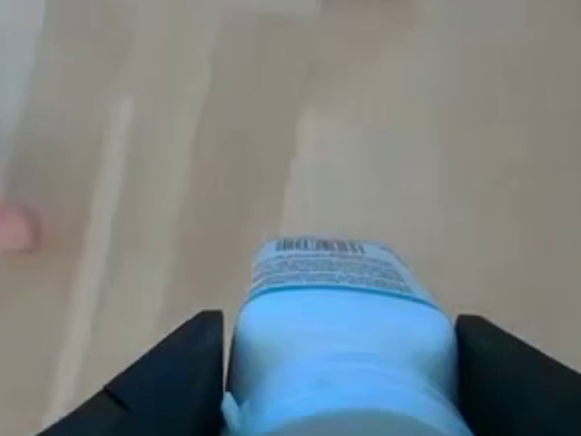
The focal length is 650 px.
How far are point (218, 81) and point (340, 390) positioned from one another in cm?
26.7

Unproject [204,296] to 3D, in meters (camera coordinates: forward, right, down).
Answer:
(0.308, -0.041, 0.037)

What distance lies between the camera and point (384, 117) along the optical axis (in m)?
0.314

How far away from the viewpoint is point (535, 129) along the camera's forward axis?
0.306 metres

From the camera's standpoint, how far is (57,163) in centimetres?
32.5

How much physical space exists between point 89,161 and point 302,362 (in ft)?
0.868

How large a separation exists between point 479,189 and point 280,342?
232 millimetres

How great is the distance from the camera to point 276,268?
0.118m

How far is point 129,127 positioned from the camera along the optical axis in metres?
0.325

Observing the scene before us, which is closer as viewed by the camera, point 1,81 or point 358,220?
point 358,220

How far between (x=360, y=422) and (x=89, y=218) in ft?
0.886

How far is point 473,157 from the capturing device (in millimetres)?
307

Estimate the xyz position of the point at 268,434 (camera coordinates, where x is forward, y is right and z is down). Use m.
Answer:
(0.072, -0.003, 0.024)

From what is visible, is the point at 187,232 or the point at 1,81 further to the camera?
the point at 1,81

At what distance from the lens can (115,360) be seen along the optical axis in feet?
1.008

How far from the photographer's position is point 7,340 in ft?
1.029

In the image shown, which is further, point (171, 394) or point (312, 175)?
point (312, 175)
